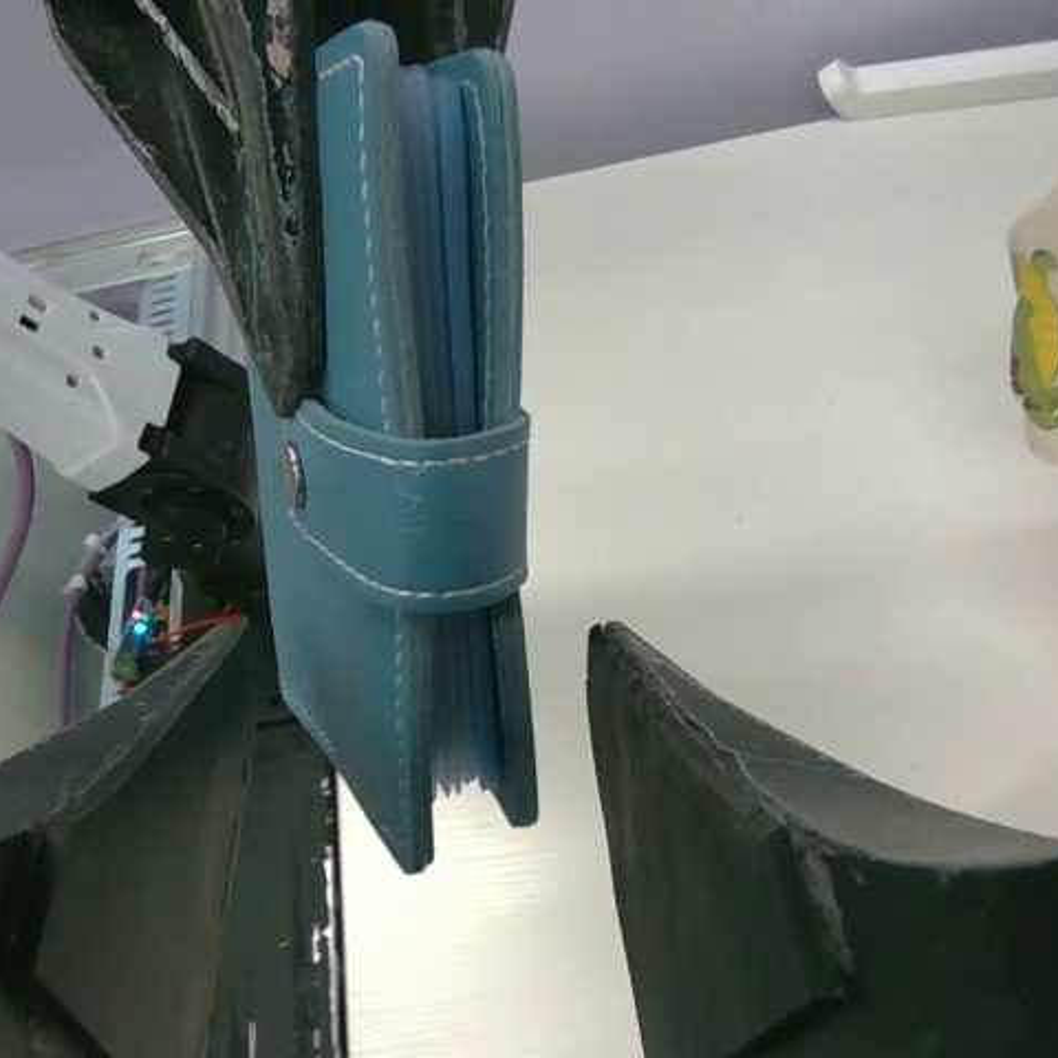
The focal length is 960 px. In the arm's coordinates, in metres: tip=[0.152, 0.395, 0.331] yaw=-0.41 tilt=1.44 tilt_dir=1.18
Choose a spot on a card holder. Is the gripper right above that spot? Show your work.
Card holder: pixel (397, 457)
Spot straight below the gripper: (419, 639)
Error right in the image ≈ 0.007 m, after correcting for the viewing angle (in raw pixels, the point is left of the landing spot)
Error up in the image ≈ 0.000 m
Image right, in the arm's axes = (cos(yaw), sin(yaw)) = (cos(-0.41), sin(-0.41)) = (0.917, -0.399)
Image up, in the arm's axes = (-sin(yaw), cos(yaw)) = (0.399, 0.917)
Move = error right · image right + error up · image up = 0.007 · (0.917, -0.399) + 0.000 · (0.399, 0.917) = (0.006, -0.003) m
Target = tip + move = (0.152, 0.395) + (0.006, -0.003) = (0.158, 0.392) m
Length of the move = √(0.006² + (-0.003)²) = 0.007 m
Lined up (within 0.02 m)? 0.007 < 0.02, so yes
